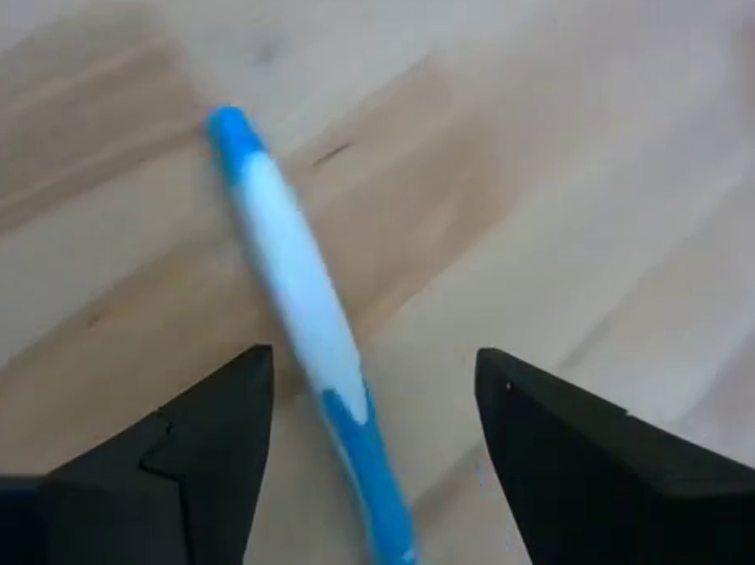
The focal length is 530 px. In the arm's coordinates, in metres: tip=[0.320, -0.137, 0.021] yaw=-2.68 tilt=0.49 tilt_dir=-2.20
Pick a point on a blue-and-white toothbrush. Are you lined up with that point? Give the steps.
Blue-and-white toothbrush: at (297, 310)
Spot straight below the gripper: (356, 357)
Offset right in the image ≈ -0.013 m
Offset up in the image ≈ 0.011 m
Image right, in the arm's axes = (cos(yaw), sin(yaw)) = (cos(-2.68), sin(-2.68)) = (-0.895, -0.445)
Image up, in the arm's axes = (-sin(yaw), cos(yaw)) = (0.445, -0.895)
Move = offset right × image right + offset up × image up = -0.013 × (-0.895, -0.445) + 0.011 × (0.445, -0.895) = (0.017, -0.004) m
New position = tip + move = (0.320, -0.137) + (0.017, -0.004) = (0.337, -0.141) m
Distance to move = √(0.017² + (-0.004)²) = 0.017 m
Lined up (within 0.02 m)? 0.017 < 0.02, so yes
